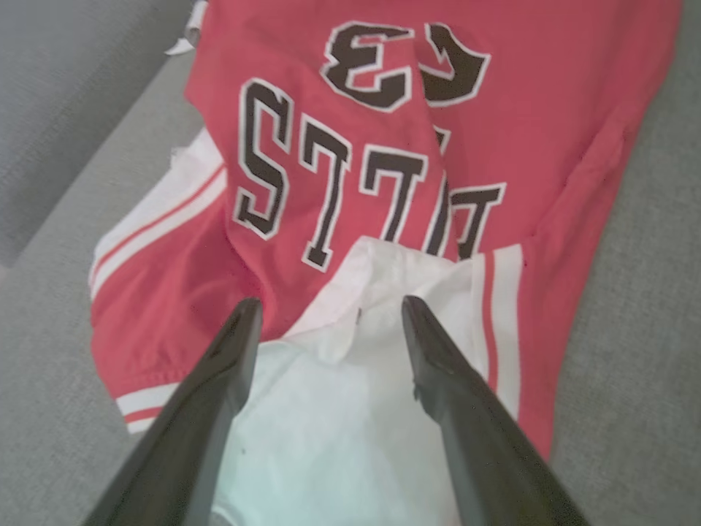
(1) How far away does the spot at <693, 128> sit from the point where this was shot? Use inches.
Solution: 7.1 in
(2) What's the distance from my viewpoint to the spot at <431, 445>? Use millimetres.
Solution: 121 mm
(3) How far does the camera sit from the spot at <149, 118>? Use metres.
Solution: 0.247 m
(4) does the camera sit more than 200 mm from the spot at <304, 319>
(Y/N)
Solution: N
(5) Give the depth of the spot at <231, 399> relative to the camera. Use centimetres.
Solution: 7.4 cm
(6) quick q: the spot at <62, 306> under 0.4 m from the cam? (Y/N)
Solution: Y
